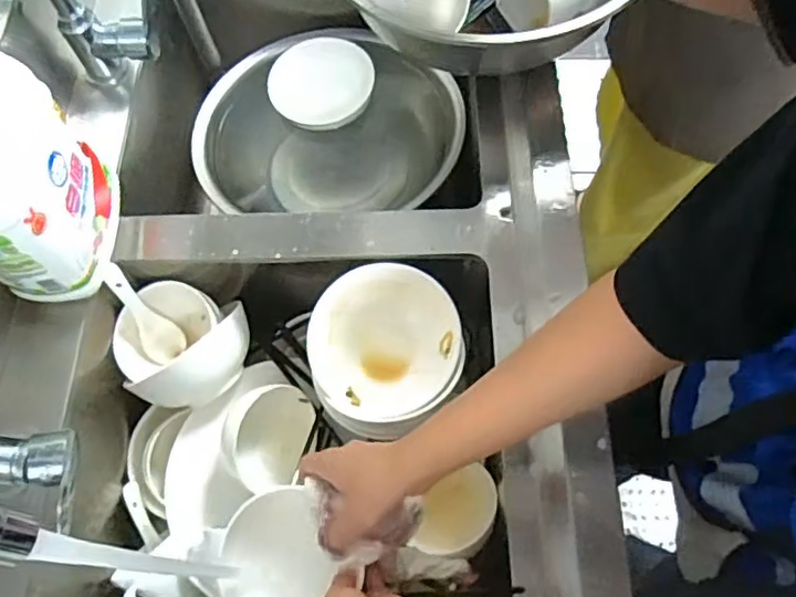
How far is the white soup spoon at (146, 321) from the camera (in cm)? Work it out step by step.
Edges: (103, 275), (181, 353)
True size across the line of sight ≈ 11.9 cm
Size in pixels = √((181 - 103)² + (353 - 275)²) = 110 px
Focal length ≈ 640 px
Depth = focal length × true size / size in pixels = 640 × 11.9 / 110 = 69.2 cm
